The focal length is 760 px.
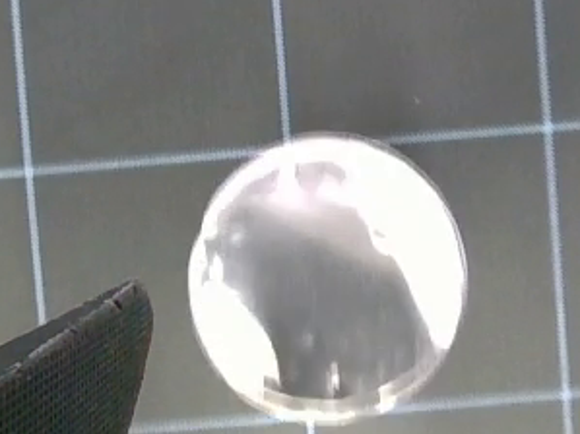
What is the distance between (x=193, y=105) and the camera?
0.310 m

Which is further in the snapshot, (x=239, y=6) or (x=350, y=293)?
(x=239, y=6)

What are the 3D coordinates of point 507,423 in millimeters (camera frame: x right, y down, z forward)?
(88, 84, 299)

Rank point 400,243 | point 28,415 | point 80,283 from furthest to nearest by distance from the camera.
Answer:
point 80,283 → point 400,243 → point 28,415

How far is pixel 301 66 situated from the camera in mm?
304

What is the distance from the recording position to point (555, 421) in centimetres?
29.7

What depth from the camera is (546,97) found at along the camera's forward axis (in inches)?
11.51

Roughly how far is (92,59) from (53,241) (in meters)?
0.075

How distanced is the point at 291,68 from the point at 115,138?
0.076 metres

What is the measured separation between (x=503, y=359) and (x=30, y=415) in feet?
0.752

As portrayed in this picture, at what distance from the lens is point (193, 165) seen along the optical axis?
31.1 centimetres

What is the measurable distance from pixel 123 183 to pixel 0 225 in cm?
5.2

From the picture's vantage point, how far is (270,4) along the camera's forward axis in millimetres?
304

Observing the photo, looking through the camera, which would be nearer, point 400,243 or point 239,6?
point 400,243

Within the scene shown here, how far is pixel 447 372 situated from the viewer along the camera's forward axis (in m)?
0.302

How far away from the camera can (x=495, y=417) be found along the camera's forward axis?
30.0 cm

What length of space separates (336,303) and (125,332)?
4.2 cm

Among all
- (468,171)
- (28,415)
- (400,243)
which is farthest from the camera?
(468,171)

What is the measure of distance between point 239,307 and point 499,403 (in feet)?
0.588

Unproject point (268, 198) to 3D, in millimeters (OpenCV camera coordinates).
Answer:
(-4, -4, 157)

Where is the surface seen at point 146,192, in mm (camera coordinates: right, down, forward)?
(-56, -10, 313)

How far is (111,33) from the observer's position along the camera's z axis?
0.313 metres
